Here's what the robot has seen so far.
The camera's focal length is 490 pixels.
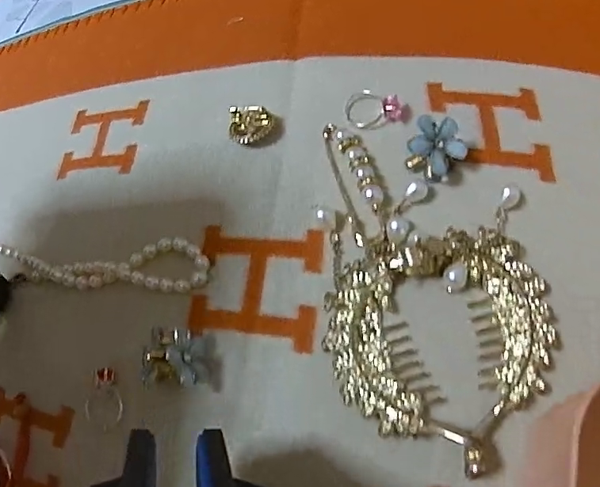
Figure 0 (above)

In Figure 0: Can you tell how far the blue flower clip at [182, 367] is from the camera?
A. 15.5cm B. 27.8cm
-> A. 15.5cm
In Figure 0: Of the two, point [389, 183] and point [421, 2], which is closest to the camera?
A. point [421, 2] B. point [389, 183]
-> B. point [389, 183]
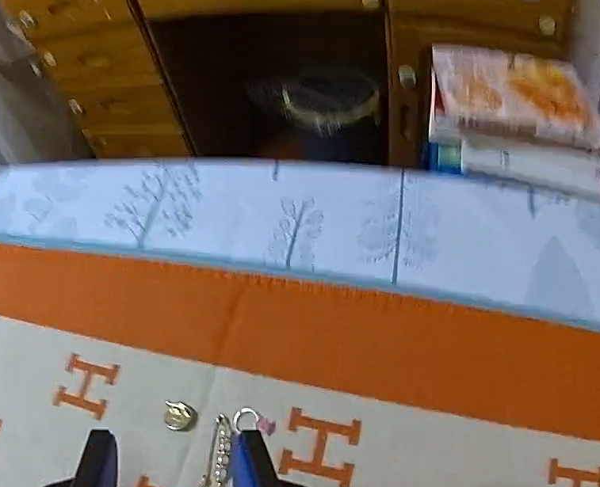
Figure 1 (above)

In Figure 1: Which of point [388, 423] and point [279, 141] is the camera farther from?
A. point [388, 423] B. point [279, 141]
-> B. point [279, 141]
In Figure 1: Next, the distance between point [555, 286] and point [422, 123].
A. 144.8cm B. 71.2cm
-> B. 71.2cm
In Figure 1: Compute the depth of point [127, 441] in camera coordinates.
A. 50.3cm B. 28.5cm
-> B. 28.5cm
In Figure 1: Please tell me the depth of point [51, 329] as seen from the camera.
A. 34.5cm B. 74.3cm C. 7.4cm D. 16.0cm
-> A. 34.5cm
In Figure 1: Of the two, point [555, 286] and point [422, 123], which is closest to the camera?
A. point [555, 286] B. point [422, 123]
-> A. point [555, 286]
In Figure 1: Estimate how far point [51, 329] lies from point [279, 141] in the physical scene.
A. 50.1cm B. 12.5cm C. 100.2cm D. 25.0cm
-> C. 100.2cm
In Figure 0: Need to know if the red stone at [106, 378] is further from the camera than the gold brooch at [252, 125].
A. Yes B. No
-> B. No
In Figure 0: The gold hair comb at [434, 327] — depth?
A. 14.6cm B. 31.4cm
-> A. 14.6cm
